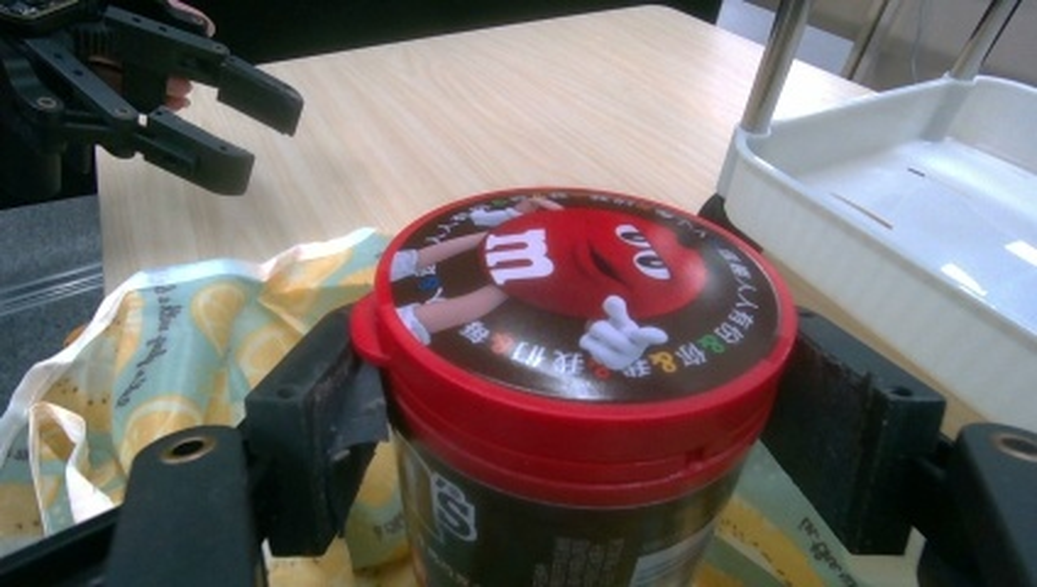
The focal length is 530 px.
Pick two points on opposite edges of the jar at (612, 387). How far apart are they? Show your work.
Real span ≈ 5.1 cm
Edges: (387, 387), (774, 387)
Apparent span = 774 - 387 = 387 px
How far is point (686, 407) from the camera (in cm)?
6.2
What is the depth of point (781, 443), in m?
0.085
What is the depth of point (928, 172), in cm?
30.0
